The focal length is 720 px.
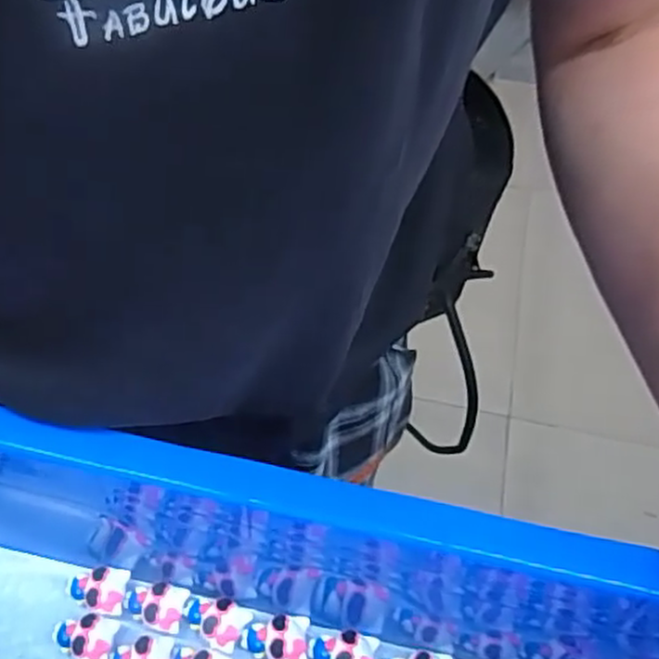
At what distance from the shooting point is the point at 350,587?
38.4 cm

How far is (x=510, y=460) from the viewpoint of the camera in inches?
50.88

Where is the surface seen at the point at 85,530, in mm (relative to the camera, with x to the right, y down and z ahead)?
(-143, 118, 393)

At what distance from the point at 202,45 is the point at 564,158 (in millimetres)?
209

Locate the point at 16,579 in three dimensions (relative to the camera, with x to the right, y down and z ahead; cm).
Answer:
(-18.2, 14.5, 38.2)

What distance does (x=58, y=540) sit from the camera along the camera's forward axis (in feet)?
1.293

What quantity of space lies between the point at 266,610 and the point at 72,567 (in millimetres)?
114

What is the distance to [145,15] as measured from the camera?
17.1 cm

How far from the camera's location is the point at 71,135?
18.8 cm

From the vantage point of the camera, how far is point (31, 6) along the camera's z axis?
161 mm

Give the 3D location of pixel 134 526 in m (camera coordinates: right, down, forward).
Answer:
(-0.112, 0.113, 0.387)

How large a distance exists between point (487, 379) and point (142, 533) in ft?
3.507

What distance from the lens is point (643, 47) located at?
0.317m

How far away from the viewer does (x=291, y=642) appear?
1.189 feet

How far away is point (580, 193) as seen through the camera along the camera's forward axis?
33.8 cm

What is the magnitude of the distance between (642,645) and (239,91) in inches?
13.45

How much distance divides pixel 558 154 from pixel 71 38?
0.239 metres

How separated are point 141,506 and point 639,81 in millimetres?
304
